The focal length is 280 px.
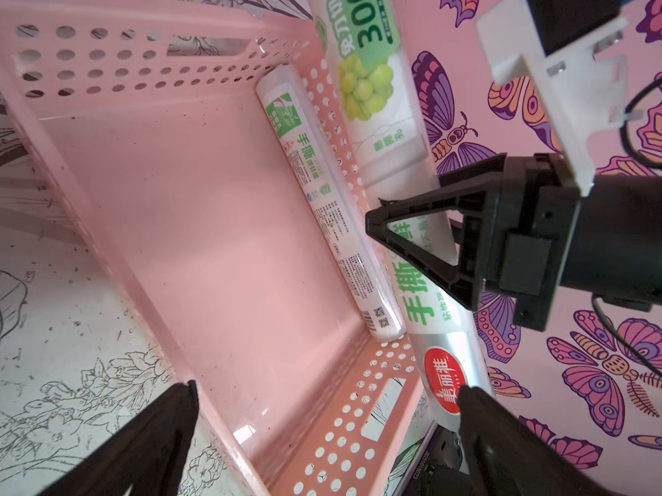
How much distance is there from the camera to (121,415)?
175 mm

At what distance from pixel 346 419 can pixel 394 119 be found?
0.799ft

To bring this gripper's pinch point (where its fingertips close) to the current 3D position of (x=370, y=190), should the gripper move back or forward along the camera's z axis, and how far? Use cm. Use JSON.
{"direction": "forward", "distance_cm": 8.3}

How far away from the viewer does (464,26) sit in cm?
46.5

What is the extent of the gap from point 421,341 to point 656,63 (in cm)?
47.1

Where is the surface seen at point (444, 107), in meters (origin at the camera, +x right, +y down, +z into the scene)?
(0.211, -0.248, 0.520)

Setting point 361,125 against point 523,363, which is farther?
point 523,363

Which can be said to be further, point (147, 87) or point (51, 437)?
point (147, 87)

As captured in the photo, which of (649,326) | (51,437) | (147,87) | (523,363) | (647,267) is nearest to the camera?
(647,267)

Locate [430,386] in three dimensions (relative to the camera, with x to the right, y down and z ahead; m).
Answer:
(0.069, 0.091, 0.197)

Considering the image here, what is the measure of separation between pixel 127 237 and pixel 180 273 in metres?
0.042

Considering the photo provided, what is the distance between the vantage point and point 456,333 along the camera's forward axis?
177 mm

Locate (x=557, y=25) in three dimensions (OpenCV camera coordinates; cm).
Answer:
(8.4, -7.7, 10.3)

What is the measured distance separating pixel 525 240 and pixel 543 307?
0.034 meters

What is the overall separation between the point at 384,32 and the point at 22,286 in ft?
0.787

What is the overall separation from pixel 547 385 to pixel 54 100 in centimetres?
75.0

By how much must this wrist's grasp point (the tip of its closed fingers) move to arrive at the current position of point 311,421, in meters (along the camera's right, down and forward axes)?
(-0.018, 0.105, 0.170)

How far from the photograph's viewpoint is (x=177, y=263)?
0.692ft

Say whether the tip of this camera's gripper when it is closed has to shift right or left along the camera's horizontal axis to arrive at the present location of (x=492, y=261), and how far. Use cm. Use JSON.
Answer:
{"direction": "right", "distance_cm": 7.8}

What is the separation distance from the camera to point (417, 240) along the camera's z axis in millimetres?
166

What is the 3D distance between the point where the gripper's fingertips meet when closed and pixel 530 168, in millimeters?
132

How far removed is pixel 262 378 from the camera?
24.4 centimetres

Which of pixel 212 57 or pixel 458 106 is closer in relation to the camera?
pixel 212 57

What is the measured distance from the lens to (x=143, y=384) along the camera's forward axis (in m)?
0.186

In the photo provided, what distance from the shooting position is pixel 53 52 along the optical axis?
0.136 m

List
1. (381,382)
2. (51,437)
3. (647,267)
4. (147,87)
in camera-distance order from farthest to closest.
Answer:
1. (381,382)
2. (147,87)
3. (51,437)
4. (647,267)

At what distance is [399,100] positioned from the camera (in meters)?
0.157
